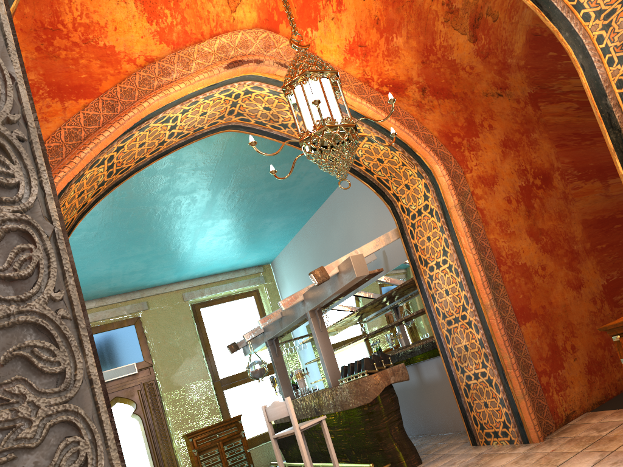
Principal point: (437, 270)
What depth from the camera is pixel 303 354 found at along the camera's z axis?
1199 centimetres

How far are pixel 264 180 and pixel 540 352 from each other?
187 inches

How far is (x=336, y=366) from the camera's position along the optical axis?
7168 millimetres

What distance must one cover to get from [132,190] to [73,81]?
107 inches

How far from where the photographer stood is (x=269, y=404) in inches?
461

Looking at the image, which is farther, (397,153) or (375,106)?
(397,153)

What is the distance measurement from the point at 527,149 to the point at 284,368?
545cm

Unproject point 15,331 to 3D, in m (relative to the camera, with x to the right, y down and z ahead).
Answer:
(-0.68, 0.10, 0.83)

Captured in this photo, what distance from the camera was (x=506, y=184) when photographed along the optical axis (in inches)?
249

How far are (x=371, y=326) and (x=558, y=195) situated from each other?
13.0 ft

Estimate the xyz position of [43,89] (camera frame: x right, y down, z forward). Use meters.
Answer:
(-3.02, -1.38, 3.95)

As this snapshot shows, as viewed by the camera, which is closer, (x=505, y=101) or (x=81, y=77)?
(x=81, y=77)

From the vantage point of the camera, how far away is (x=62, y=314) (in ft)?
2.82

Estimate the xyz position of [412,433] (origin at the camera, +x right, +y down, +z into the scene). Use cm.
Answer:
(-36, 273, 865)

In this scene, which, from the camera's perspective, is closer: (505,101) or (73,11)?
(73,11)

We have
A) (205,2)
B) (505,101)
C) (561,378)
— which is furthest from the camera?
(505,101)

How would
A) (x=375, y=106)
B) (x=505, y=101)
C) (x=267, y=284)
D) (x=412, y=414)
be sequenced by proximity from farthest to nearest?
(x=267, y=284) > (x=412, y=414) > (x=505, y=101) > (x=375, y=106)

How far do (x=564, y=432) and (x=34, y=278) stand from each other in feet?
17.4

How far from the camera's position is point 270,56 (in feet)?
16.3

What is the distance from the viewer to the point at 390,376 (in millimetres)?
6161

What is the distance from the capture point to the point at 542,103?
717cm

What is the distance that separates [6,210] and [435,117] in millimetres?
5480

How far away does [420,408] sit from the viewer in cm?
828
